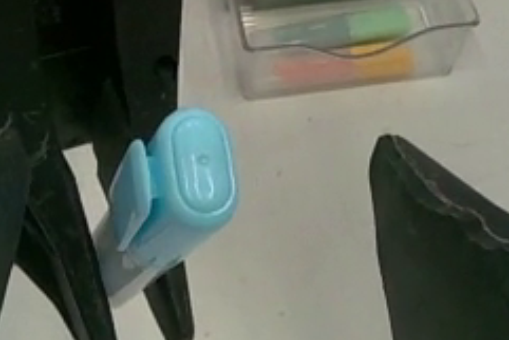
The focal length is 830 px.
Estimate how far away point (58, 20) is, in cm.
23.2
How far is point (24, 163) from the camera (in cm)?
15.0
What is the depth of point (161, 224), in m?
0.15
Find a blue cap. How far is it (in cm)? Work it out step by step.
Location: (174, 186)
Opposite edges: (134, 142), (210, 233)
Size in the image = sqrt((210 - 134)^2 + (233 - 142)^2) = 119 px
Actual size ≈ 2.3 cm
Distance from the camera = focal length * actual size / size in the image = 830 * 2.3 / 119 = 16.0 cm
